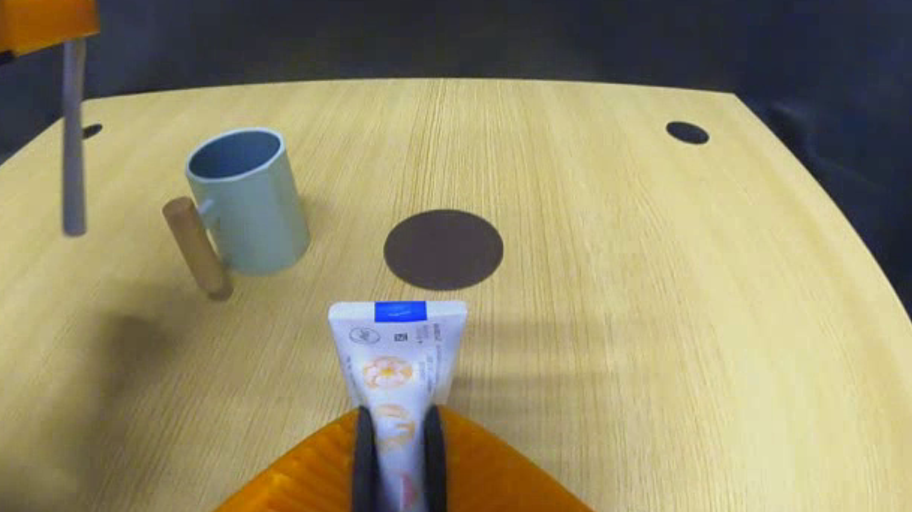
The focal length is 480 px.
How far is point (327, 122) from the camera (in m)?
0.540
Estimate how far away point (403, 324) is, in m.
0.159
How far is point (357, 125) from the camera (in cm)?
52.7
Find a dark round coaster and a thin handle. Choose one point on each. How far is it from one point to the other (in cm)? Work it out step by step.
Dark round coaster: at (444, 243), depth ≈ 36.2 cm
Thin handle: at (184, 220), depth ≈ 27.5 cm
Gap in the image plane ≈ 16.7 cm
Depth gap = 36.2 − 27.5 = 8.7 cm
Distance = √(gap in the image plane² + depth gap²) = √(16.7² + 8.7²) = 18.8 cm
